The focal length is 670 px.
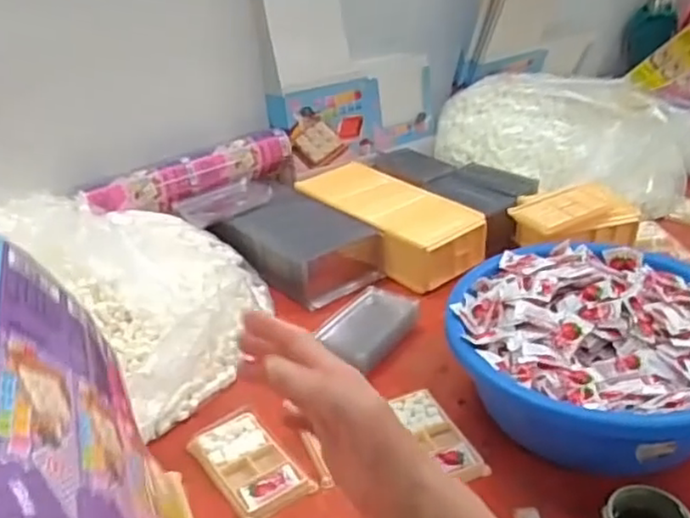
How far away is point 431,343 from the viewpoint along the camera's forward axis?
0.850 m

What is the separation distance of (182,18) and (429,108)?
496mm

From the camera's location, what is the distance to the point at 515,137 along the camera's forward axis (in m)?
1.187

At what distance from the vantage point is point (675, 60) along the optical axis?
5.144 ft

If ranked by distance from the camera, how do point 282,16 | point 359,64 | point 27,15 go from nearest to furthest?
point 27,15 → point 282,16 → point 359,64

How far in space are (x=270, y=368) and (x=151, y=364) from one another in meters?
0.362

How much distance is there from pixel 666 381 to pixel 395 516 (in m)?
0.413

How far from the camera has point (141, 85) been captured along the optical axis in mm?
1145

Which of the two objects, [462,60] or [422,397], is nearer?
[422,397]

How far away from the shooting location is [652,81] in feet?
5.161

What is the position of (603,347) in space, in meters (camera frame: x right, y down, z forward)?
(0.271, 0.093, 0.696)

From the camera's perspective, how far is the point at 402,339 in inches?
33.75

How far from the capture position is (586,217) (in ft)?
3.184

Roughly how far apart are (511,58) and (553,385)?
35.51 inches

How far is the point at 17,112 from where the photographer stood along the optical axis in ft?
3.522

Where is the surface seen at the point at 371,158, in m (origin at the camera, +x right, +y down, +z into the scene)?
(0.050, -0.188, 1.267)

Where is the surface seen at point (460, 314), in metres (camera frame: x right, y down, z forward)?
(0.124, 0.060, 0.721)

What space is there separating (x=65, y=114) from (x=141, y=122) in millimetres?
119

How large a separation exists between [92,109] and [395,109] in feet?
1.748

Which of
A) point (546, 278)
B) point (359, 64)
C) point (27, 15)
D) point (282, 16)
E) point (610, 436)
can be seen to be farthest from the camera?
point (359, 64)

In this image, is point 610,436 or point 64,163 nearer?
point 610,436

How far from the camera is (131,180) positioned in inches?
41.37

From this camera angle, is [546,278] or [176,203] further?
[176,203]
